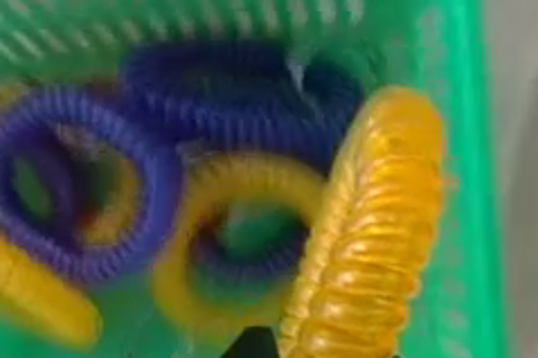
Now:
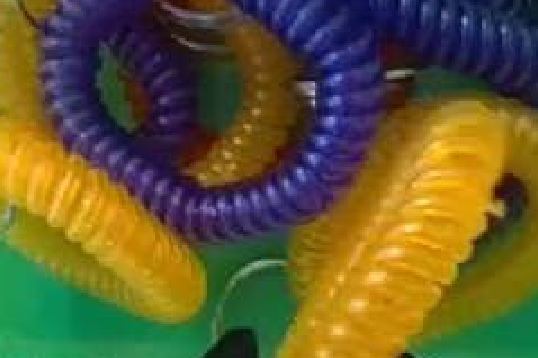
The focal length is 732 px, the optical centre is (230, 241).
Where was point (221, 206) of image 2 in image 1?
[100, 260]
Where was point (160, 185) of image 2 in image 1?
[58, 250]
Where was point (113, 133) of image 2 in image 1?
[28, 219]
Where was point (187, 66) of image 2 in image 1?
[73, 171]
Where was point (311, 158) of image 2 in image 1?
[147, 218]
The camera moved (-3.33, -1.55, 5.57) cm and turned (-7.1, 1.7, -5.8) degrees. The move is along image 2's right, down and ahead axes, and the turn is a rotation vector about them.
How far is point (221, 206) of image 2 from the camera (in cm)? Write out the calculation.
Match in image 1: (100, 260)
Lens distortion: small
With the camera's turn undone = (100, 260) rotated by (7.1, -1.7, 5.8) degrees = (80, 155)
Parallax in x = 80 − 221 = -141 px
Pixels from centre = 80 − 230 = -150 px
Depth = (focal length × move right − pixels from centre × move ahead) ÷ parallax = (732 × (-3.33) − (-150) × 5.57) ÷ (-141) = (-2437.56 − (-835.5)) ÷ (-141) = -1602.06 ÷ (-141) = 11.4 cm
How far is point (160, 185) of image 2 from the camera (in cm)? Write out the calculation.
Match in image 1: (58, 250)
Lens distortion: small
With the camera's turn undone = (58, 250) rotated by (7.1, -1.7, 5.8) degrees = (38, 140)
Parallax in x = 38 − 160 = -122 px
Pixels from centre = 38 − 230 = -192 px
Depth = (focal length × move right − pixels from centre × move ahead) ÷ parallax = (732 × (-3.33) − (-192) × 5.57) ÷ (-122) = (-2437.56 − (-1069.44)) ÷ (-122) = -1368.12 ÷ (-122) = 11.2 cm
